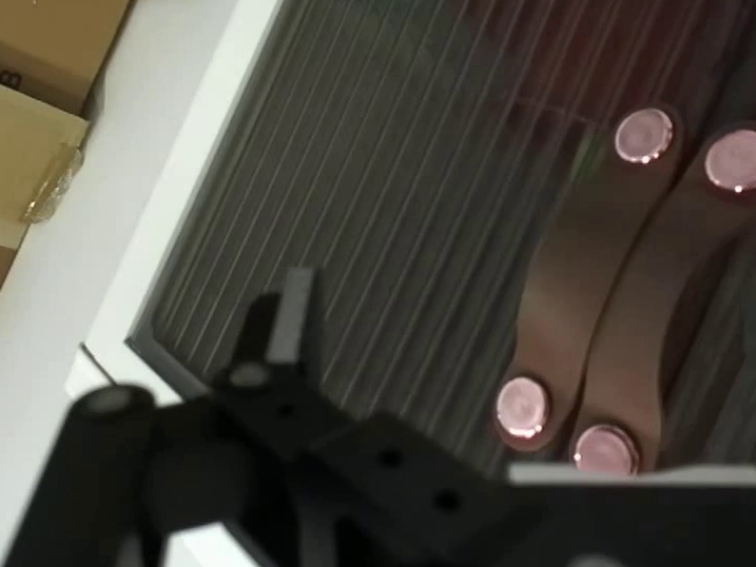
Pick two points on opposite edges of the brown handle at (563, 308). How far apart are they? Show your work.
Real span: about 9.2 cm
Edges: (506, 442), (651, 108)
Span in the image = sqrt((651 - 506)^2 + (442 - 108)^2) = 364 px
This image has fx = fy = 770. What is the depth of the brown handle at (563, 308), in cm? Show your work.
Distance from the camera = focal length * real span / span in the image = 770 * 9.2 / 364 = 19.5 cm
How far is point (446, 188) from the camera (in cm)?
23.7
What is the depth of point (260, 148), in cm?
30.2
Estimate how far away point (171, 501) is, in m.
0.11
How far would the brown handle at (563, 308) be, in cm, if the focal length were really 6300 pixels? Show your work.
Distance from the camera = focal length * real span / span in the image = 6300 * 9.2 / 364 = 159.2 cm
